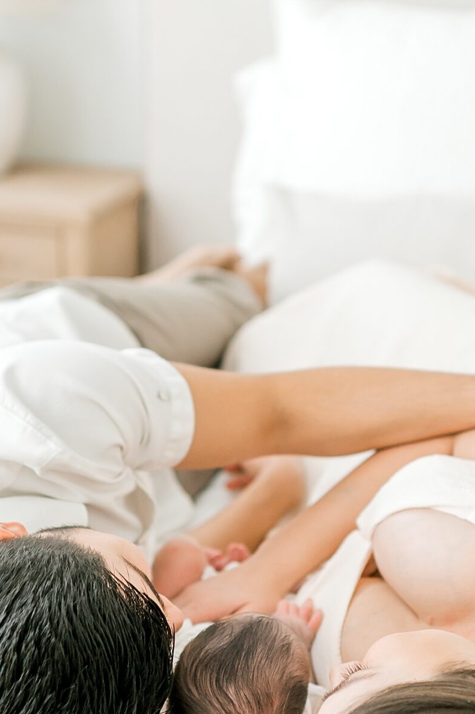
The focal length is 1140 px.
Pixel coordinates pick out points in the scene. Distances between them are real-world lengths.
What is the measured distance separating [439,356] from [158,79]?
1.34 m

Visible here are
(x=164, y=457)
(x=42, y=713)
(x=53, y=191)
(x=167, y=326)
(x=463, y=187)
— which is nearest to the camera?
(x=42, y=713)

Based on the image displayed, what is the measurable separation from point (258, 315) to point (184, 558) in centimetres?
72

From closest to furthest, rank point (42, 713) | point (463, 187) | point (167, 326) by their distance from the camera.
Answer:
point (42, 713) < point (167, 326) < point (463, 187)

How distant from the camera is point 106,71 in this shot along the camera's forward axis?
2.82 m

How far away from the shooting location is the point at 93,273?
8.24ft

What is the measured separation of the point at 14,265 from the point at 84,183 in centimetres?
30

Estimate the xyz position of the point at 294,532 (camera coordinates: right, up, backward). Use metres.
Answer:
(0.07, -0.20, -1.32)

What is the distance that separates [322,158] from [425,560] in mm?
1207

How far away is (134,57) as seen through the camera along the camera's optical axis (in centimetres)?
278

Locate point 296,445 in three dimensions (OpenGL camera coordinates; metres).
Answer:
(0.07, -0.10, -1.34)

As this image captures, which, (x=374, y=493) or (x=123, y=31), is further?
(x=123, y=31)

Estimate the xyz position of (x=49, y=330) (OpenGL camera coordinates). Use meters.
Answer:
(-0.24, 0.03, -1.51)

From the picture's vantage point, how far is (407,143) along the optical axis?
212cm

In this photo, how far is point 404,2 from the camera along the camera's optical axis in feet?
7.86

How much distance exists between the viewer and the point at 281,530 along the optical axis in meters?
1.35

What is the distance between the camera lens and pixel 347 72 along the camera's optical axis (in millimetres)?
2185

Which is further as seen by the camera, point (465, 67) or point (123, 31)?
point (123, 31)

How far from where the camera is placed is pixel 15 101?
2.64m

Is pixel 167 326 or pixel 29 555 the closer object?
pixel 29 555

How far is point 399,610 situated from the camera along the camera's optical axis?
1.13 meters

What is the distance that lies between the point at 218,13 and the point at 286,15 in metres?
0.23

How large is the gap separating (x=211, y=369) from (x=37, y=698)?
66 centimetres
